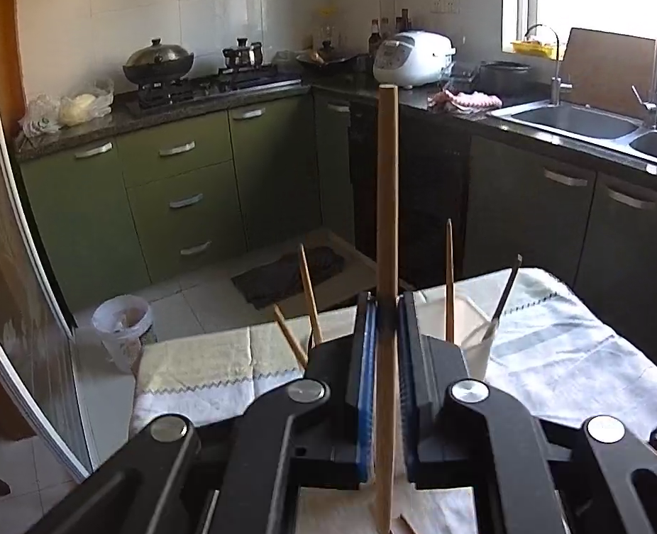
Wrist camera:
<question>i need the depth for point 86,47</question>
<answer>I'd say 1617 millimeters.</answer>
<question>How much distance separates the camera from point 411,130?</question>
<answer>Its depth is about 1348 millimeters.</answer>
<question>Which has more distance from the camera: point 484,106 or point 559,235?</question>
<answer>Point 484,106 is further.</answer>
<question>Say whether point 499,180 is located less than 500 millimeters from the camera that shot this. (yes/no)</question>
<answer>No</answer>
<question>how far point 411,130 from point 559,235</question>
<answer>598 millimeters</answer>
